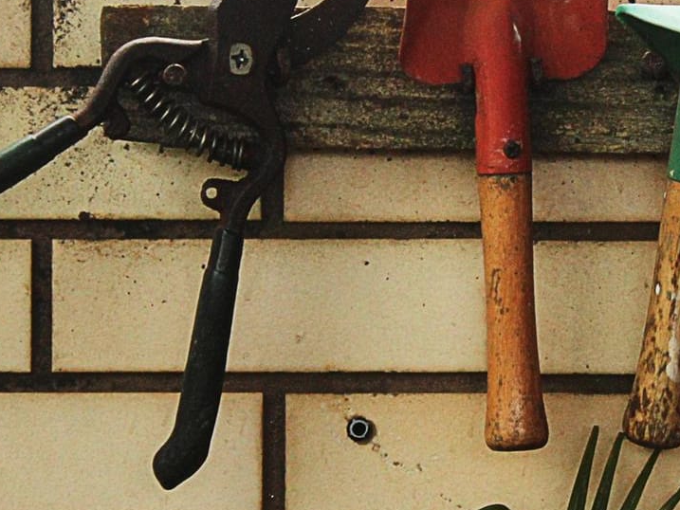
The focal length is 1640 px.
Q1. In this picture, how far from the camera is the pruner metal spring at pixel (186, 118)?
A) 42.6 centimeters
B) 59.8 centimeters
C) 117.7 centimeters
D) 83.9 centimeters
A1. B

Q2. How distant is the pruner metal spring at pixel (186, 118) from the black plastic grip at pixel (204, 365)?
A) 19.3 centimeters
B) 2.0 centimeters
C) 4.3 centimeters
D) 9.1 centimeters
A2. D

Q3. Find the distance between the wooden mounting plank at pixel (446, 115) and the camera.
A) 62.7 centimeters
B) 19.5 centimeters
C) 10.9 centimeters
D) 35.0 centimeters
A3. A

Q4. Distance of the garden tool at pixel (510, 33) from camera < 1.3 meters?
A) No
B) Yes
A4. B

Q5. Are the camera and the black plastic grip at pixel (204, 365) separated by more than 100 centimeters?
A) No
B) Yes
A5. A

